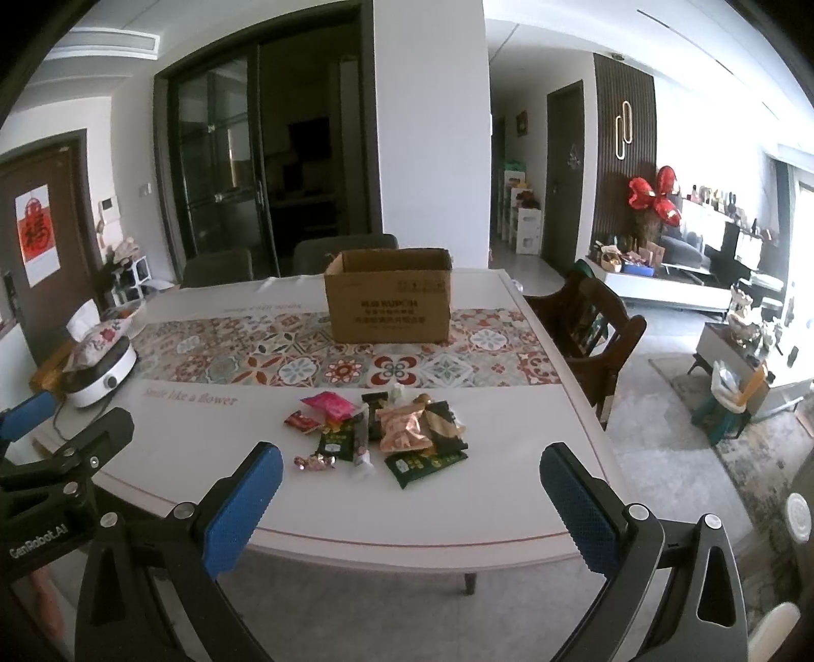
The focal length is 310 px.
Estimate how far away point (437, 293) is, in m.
0.548
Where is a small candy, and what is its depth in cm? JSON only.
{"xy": [335, 405], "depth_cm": 43.4}
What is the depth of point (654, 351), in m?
1.793
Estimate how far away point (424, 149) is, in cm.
138.9
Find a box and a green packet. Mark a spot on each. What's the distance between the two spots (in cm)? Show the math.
Box: at (385, 295), depth ~ 55.6 cm
Green packet: at (408, 467), depth ~ 36.1 cm
Offset in the image plane ~ 24.3 cm
Depth offset = 55.6 - 36.1 = 19.5 cm
Total distance = sqrt(offset in the image plane**2 + depth offset**2) = sqrt(24.3**2 + 19.5**2) = 31.2 cm
